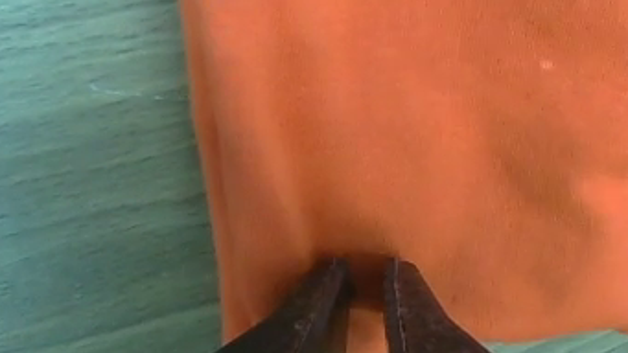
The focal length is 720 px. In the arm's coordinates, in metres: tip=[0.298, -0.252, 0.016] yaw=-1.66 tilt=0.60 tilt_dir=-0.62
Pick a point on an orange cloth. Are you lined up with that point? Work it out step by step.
Orange cloth: at (593, 28)
Where the gripper would land, going straight down: (361, 268)
Gap right in the image ≈ 0.049 m
Gap up in the image ≈ 0.048 m
Image right, in the arm's axes = (cos(yaw), sin(yaw)) = (cos(-1.66), sin(-1.66)) = (-0.089, -0.996)
Image up, in the arm's axes = (-sin(yaw), cos(yaw)) = (0.996, -0.089)
Move = gap right · image right + gap up · image up = 0.049 · (-0.089, -0.996) + 0.048 · (0.996, -0.089) = (0.043, -0.053) m
New position = tip + move = (0.298, -0.252) + (0.043, -0.053) = (0.341, -0.305) m
Length of the move = √(0.043² + (-0.053)²) = 0.068 m
Lined up (within 0.02 m)? 0.068 ≥ 0.02, so no
